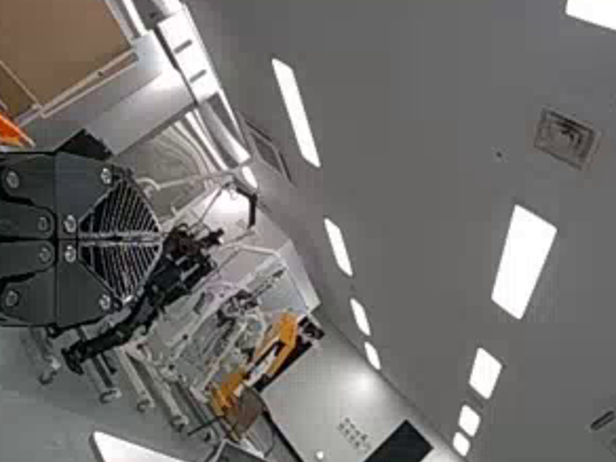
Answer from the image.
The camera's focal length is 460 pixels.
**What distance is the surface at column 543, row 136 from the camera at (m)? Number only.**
2.2

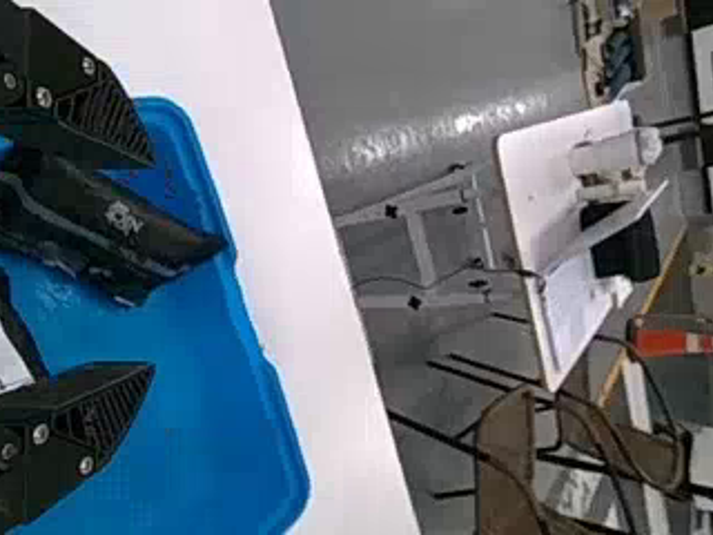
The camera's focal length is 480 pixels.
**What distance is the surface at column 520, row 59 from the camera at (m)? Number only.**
3.1

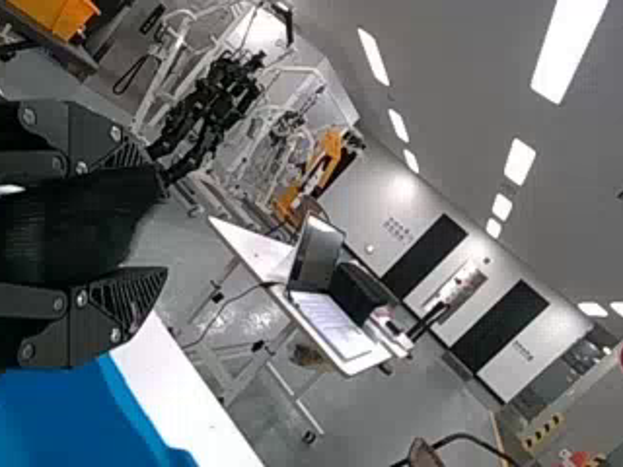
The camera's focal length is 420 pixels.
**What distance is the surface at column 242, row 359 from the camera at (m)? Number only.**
2.3

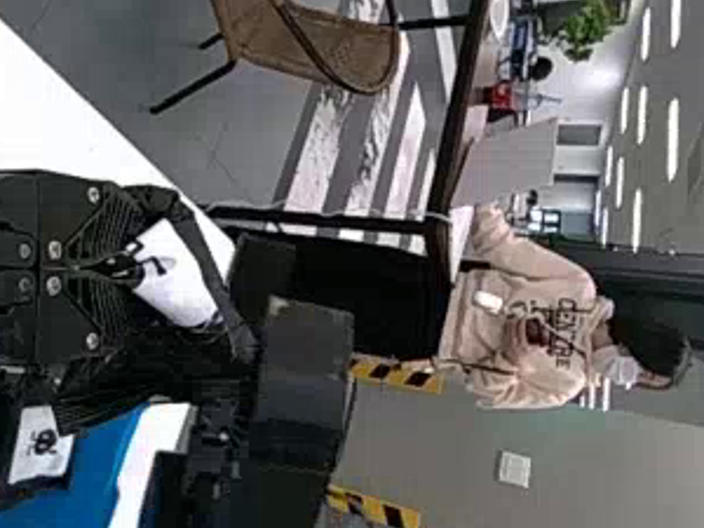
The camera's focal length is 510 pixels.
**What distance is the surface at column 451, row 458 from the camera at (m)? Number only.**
2.3

